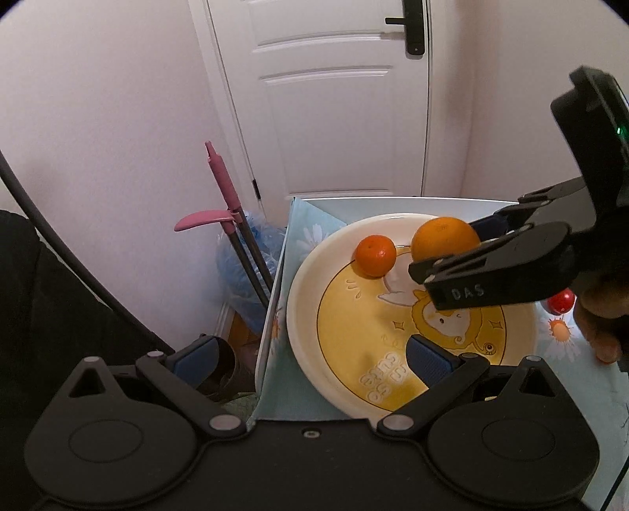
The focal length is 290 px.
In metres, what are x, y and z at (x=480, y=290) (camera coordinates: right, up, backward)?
(0.083, -0.009, -0.128)

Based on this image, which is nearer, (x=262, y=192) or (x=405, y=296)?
(x=405, y=296)

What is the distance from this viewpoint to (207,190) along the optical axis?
1021 mm

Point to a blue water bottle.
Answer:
[257, 231]

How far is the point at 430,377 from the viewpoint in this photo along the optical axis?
11.2cm

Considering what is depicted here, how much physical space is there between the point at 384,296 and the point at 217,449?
0.714 ft

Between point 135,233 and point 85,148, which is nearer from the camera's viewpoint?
point 85,148

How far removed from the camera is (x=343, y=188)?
1298mm

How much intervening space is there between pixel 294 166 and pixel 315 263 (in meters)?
1.084

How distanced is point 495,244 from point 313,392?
15.8 centimetres

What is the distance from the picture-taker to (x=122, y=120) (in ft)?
1.784

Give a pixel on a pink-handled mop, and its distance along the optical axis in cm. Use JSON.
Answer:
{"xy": [222, 184], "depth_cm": 40.2}

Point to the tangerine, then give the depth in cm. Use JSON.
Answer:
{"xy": [375, 255], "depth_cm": 24.9}

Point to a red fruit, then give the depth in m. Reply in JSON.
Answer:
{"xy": [561, 302], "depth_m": 0.201}

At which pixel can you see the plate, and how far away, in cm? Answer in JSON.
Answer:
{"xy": [306, 306], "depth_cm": 23.5}

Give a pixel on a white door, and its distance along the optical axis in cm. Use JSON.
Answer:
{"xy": [334, 98], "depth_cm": 97.8}

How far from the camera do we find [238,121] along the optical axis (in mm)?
1077

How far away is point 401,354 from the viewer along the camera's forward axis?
0.215 metres

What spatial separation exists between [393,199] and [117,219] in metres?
0.619

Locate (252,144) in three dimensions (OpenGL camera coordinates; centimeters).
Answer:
(-25.5, 54.6, -115.4)

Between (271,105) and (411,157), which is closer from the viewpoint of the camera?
(271,105)

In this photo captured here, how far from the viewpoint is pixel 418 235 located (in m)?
0.226

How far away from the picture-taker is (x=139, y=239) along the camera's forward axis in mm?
666
